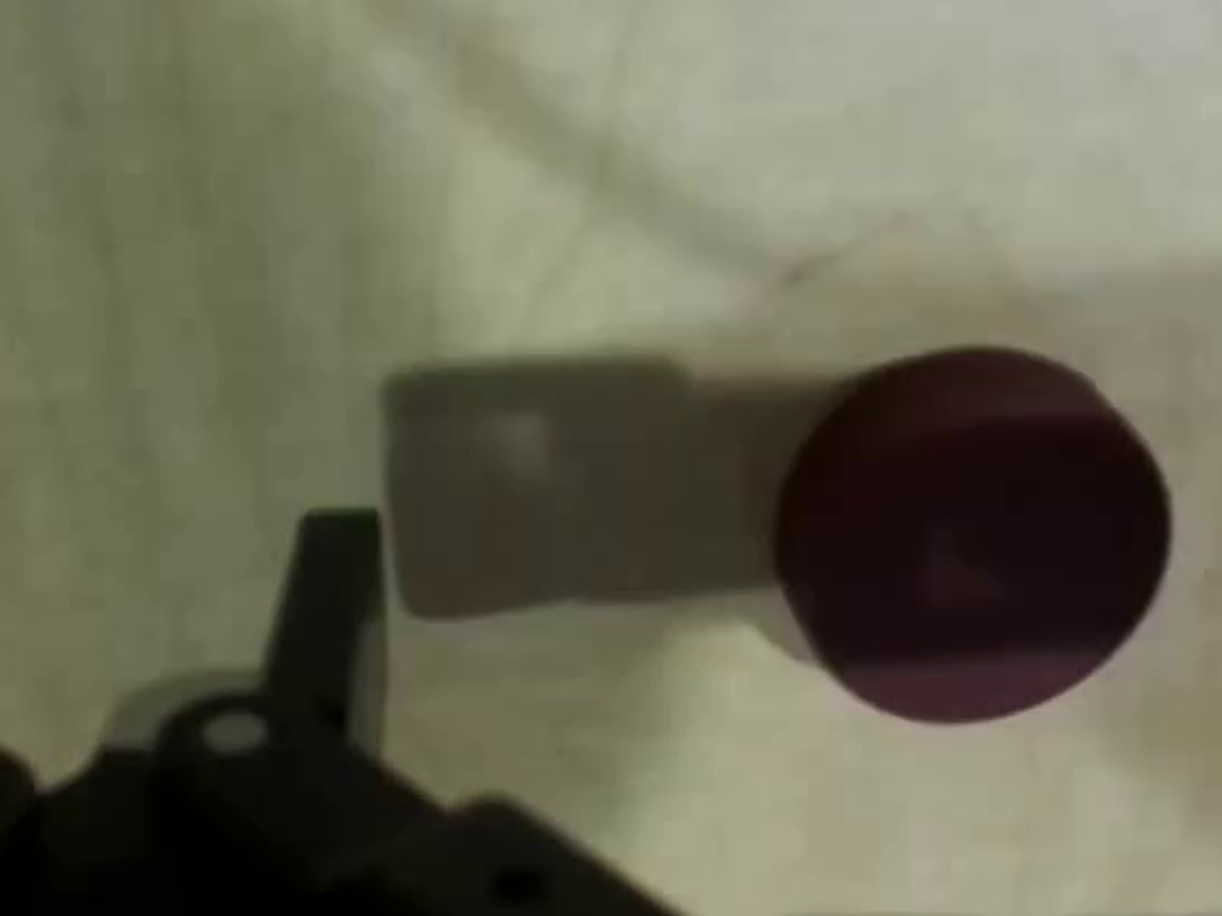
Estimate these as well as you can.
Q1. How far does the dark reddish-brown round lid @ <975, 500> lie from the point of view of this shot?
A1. 0.162 metres

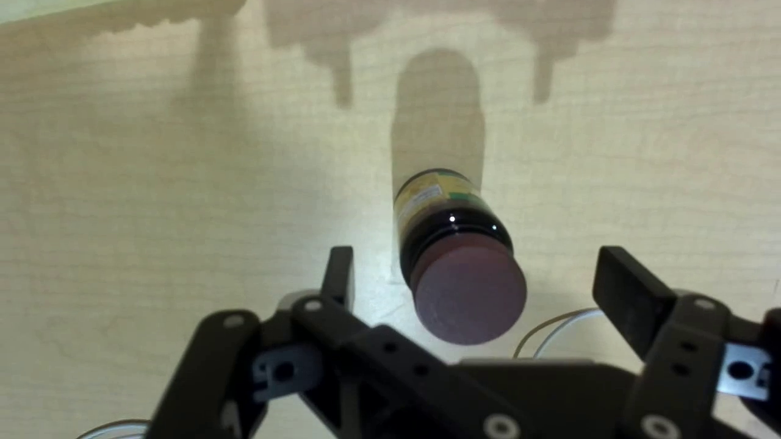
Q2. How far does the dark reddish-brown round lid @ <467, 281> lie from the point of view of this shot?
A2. 0.156 metres

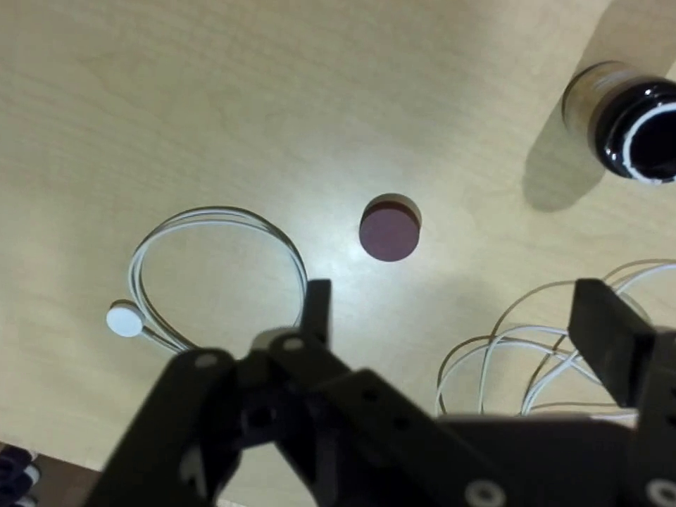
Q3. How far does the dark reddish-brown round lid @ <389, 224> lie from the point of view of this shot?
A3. 0.337 metres

